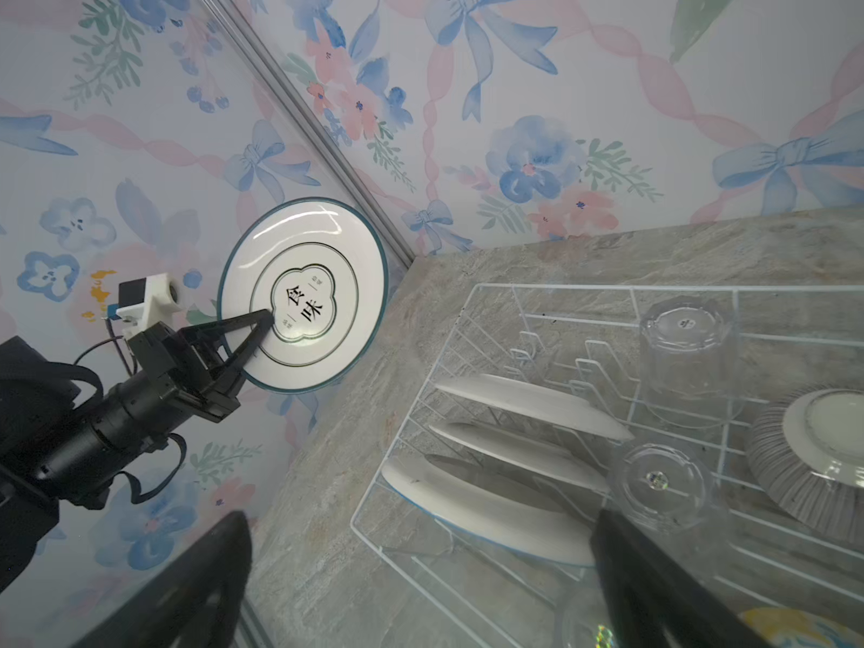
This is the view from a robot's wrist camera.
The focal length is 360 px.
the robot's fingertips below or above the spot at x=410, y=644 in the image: above
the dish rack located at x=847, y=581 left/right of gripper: right
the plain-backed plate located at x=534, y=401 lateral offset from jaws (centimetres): right by 10
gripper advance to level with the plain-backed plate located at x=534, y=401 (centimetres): 18
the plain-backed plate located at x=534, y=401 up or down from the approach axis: down
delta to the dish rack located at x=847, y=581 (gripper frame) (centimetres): right by 31, down by 18, forward by 9
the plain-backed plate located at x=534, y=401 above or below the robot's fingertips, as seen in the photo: above
